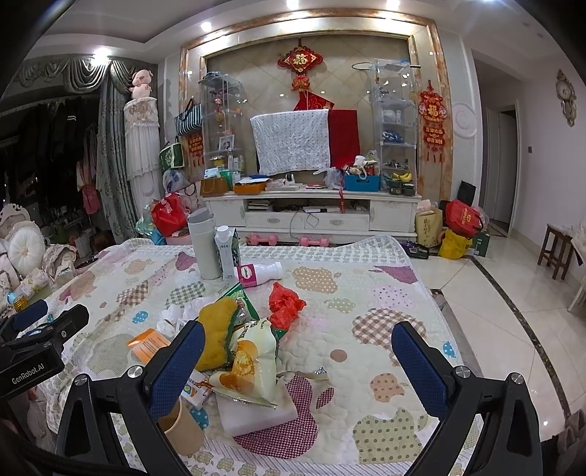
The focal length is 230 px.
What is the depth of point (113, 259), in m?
0.637
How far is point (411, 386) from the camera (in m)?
0.248
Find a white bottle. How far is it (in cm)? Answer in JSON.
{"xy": [251, 275], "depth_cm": 48.7}
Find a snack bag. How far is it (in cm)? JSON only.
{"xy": [251, 380], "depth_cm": 20.2}
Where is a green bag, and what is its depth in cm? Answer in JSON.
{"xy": [171, 154], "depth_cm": 200.5}
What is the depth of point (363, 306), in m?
0.421
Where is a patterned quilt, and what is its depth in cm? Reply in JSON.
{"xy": [363, 422], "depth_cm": 21.2}
